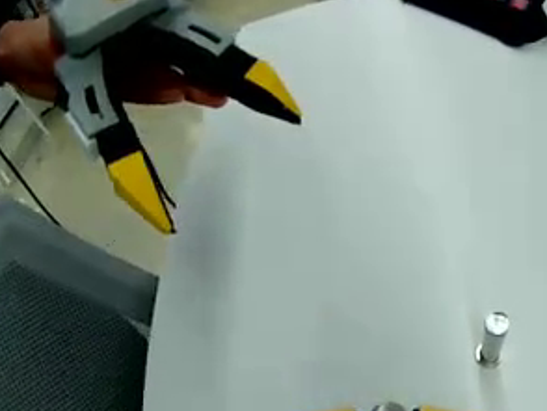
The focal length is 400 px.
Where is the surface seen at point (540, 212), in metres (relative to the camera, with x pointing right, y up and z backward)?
(0.184, -0.004, -0.226)

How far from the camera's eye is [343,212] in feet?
0.964

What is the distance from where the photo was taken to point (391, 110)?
346 millimetres

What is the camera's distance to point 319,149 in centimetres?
34.8

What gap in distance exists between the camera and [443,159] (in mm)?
288

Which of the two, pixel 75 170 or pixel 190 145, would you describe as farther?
pixel 75 170

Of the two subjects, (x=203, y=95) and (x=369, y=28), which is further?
(x=369, y=28)

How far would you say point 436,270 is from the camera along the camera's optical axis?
235mm

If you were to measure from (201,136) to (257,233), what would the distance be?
17.2 centimetres

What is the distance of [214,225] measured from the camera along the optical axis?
1.119ft

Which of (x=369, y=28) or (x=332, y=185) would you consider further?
(x=369, y=28)

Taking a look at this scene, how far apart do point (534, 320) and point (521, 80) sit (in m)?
0.246

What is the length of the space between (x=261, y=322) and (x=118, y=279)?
0.136m

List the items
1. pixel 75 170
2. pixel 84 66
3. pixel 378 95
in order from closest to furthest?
pixel 84 66
pixel 378 95
pixel 75 170

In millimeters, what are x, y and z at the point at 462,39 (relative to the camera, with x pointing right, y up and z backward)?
(205, 197, -384)

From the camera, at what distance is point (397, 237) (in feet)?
0.861

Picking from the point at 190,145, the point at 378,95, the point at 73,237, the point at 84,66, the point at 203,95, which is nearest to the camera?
the point at 84,66

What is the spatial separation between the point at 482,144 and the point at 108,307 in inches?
13.63

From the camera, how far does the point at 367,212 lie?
0.935ft

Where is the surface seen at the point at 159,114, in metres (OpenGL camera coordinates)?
(-0.721, 0.545, -2.286)

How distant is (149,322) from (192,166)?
16.4 cm

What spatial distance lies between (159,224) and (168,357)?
0.441ft

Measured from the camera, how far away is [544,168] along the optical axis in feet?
0.805
